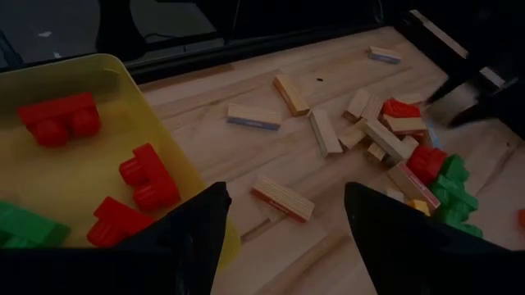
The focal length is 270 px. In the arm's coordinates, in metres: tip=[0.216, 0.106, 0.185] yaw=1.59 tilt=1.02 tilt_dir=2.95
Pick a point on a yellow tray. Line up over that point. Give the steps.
Yellow tray: at (57, 180)
Where the gripper would land: (213, 280)
Offset right in the image ≈ -0.165 m
Offset up in the image ≈ 0.081 m
Image right, in the arm's axes = (cos(yaw), sin(yaw)) = (cos(1.59), sin(1.59)) = (-0.019, 1.000)
Image up, in the arm's axes = (-sin(yaw), cos(yaw)) = (-1.000, -0.019)
Move = offset right × image right + offset up × image up = -0.165 × (-0.019, 1.000) + 0.081 × (-1.000, -0.019) = (-0.078, -0.167) m
New position = tip + move = (0.216, 0.106) + (-0.078, -0.167) = (0.138, -0.061) m
Length of the move = √((-0.078)² + (-0.167)²) = 0.184 m
Lined up before moving (within 0.02 m)? 0.184 ≥ 0.02, so no
